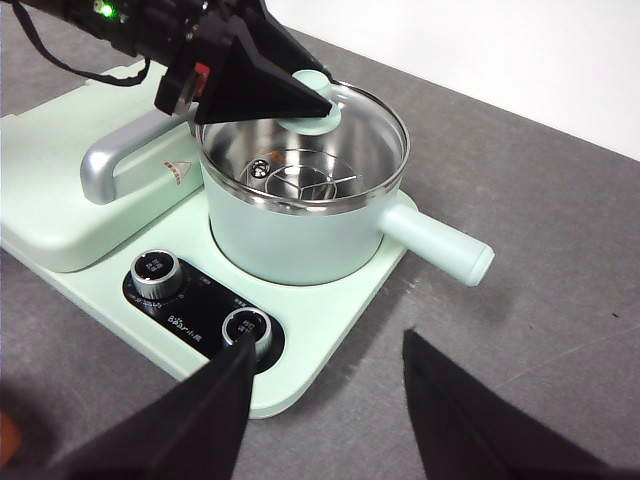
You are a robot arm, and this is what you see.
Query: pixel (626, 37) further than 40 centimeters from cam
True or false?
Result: true
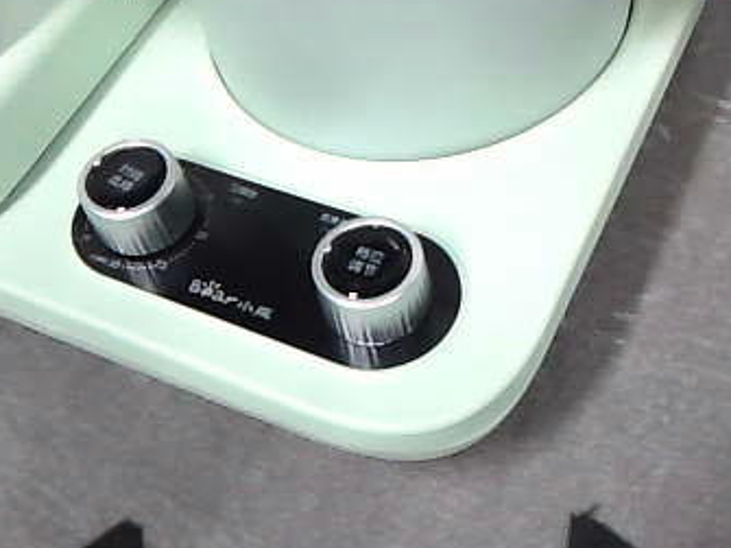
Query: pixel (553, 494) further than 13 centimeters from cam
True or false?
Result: true
